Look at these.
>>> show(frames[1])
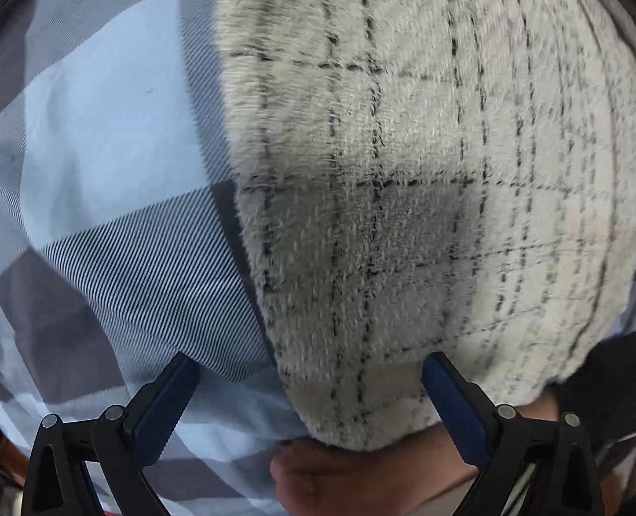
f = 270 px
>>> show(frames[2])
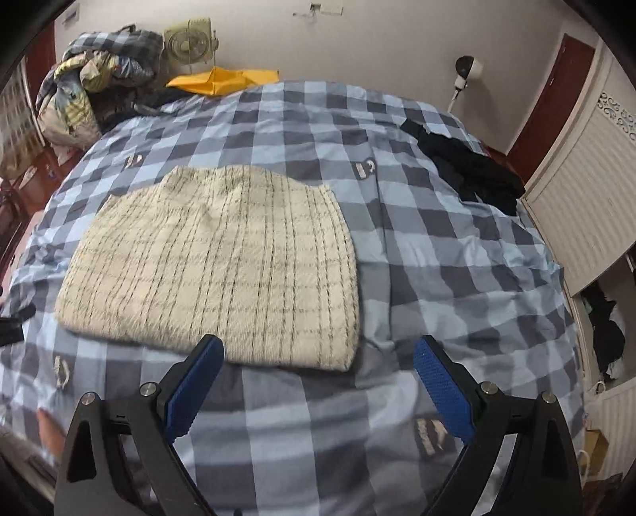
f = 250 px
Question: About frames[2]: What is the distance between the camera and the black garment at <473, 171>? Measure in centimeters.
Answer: 50.8 centimeters

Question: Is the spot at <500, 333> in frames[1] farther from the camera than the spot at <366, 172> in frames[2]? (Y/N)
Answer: N

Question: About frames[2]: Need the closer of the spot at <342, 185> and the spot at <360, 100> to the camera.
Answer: the spot at <342, 185>

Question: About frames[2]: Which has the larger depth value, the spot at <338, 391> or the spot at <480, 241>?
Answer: the spot at <480, 241>

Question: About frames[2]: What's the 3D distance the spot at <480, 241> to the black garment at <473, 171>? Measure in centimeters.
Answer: 23.1 centimeters

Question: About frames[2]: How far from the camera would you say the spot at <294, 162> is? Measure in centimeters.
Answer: 48.5 centimeters

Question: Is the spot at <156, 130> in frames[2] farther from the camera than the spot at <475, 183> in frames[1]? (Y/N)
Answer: Y

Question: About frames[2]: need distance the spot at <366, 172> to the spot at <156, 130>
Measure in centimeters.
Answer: 66.3 centimeters

